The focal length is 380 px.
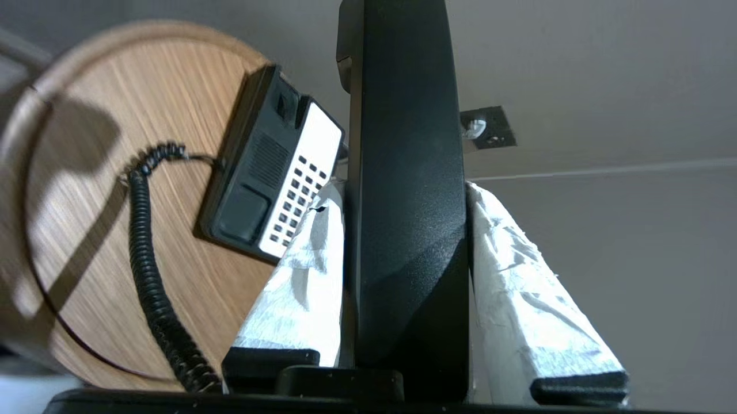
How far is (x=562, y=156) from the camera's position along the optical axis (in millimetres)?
864

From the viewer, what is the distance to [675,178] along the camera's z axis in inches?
31.72

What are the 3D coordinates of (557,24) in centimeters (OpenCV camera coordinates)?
(24.8, -24.7, 48.9)

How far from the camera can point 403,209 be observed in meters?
0.10

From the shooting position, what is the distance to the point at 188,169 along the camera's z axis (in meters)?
0.39

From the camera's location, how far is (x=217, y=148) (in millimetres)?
422

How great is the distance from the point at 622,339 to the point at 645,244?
0.21 metres

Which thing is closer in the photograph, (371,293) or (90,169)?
(371,293)

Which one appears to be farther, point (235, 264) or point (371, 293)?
point (235, 264)

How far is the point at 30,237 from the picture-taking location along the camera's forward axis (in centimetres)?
27.8

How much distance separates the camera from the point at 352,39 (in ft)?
0.39

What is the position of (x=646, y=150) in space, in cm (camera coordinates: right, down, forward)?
(59.1, -13.0, 79.0)

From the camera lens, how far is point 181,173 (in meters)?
0.39

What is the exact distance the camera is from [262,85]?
428mm

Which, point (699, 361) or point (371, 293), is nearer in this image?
point (371, 293)

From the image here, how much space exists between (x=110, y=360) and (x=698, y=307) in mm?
927

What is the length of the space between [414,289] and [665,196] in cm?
94.8

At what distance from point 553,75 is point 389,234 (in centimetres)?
61.3

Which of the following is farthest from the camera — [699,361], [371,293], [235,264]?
[699,361]

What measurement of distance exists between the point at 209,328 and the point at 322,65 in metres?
0.42

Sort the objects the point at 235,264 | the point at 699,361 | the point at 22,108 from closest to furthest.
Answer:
the point at 22,108
the point at 235,264
the point at 699,361

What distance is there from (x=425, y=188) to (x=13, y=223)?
1.063 feet

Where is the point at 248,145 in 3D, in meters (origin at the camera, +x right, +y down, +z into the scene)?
(-0.134, -0.073, 0.412)
